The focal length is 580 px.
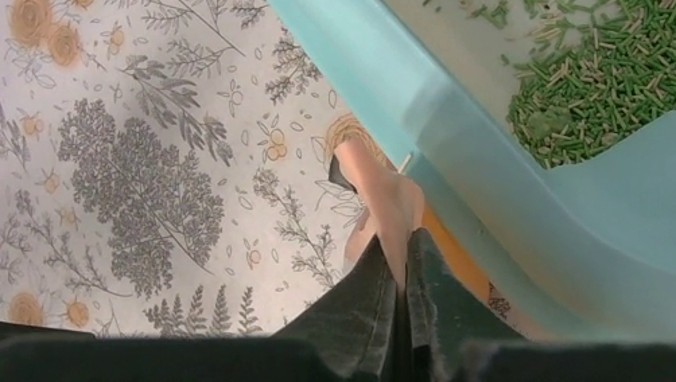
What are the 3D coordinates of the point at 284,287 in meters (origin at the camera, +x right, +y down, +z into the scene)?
(-0.030, 0.055, 0.345)

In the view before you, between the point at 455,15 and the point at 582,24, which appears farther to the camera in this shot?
the point at 455,15

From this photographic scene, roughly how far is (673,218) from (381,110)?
0.097m

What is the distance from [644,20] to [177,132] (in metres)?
0.274

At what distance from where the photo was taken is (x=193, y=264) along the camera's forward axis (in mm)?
378

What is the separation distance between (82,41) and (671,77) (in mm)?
367

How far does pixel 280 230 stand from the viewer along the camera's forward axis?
13.52 inches

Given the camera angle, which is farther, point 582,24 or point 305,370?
point 582,24

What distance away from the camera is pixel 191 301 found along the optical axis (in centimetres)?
38.0

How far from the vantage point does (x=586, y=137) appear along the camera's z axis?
24.0cm

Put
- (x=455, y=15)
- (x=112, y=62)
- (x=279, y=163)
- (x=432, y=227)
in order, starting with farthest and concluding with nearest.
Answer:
(x=112, y=62) → (x=279, y=163) → (x=455, y=15) → (x=432, y=227)

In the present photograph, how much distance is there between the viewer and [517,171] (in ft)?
0.522

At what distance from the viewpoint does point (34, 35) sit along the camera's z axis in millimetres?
438

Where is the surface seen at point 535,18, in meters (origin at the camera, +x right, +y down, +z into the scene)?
(0.092, -0.081, 0.260)

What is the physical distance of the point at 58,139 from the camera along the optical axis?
43.1cm

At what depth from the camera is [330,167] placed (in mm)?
324

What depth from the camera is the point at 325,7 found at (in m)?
0.171

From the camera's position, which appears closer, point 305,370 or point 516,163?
point 305,370

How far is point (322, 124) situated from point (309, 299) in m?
0.099

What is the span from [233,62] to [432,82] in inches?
8.41

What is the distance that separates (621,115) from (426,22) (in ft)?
0.350

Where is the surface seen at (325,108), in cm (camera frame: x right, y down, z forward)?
(-0.6, -4.6, 32.3)

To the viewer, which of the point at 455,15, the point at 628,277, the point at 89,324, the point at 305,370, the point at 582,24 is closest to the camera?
the point at 305,370
